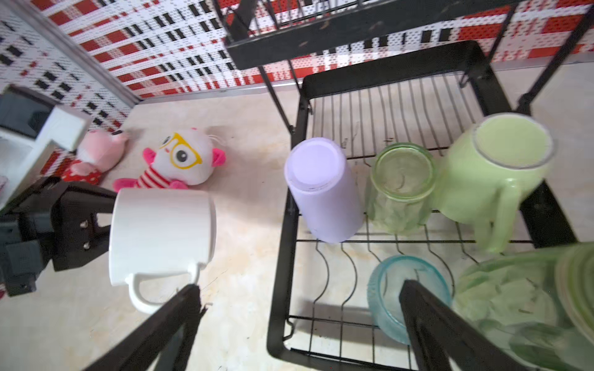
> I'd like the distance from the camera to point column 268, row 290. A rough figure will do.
31cm
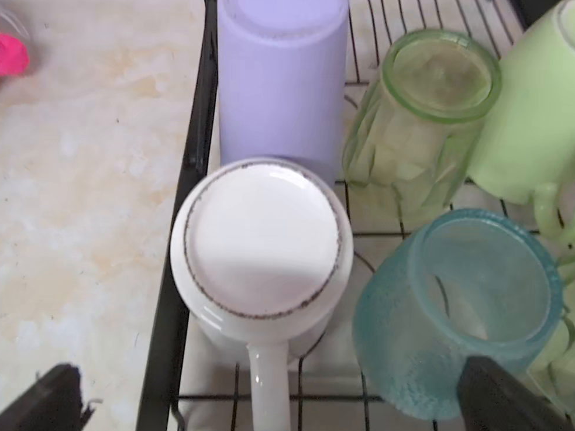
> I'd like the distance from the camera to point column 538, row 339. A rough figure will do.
15cm
